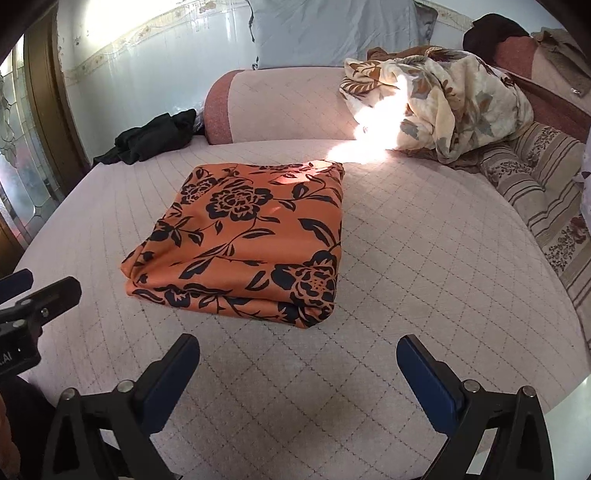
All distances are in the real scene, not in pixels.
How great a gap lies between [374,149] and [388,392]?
1.786 feet

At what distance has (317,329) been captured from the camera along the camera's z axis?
0.713 feet

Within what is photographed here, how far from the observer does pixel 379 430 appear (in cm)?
14.1

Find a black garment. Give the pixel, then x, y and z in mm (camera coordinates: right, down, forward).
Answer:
(152, 141), at (-415, -301, 568)

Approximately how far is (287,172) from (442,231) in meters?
0.26

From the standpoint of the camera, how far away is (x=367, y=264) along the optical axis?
0.28 metres

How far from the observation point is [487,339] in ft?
0.61

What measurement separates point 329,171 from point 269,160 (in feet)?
0.64

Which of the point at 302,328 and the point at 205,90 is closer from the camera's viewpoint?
the point at 302,328

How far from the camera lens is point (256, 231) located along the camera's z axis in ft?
0.83

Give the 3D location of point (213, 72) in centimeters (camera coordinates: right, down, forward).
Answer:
(-33.0, -70.0, 76.1)

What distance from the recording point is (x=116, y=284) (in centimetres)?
26.1

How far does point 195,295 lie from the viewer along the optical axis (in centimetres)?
22.4

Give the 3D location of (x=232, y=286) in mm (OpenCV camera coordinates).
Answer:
(-56, 41, 205)

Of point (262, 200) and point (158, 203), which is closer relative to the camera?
point (262, 200)

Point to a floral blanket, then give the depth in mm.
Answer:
(447, 112), 379 mm

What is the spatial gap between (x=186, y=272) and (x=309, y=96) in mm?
603

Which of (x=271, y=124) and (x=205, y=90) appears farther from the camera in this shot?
(x=205, y=90)

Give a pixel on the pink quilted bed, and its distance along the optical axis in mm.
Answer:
(428,263), 275 mm

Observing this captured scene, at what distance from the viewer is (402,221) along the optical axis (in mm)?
342
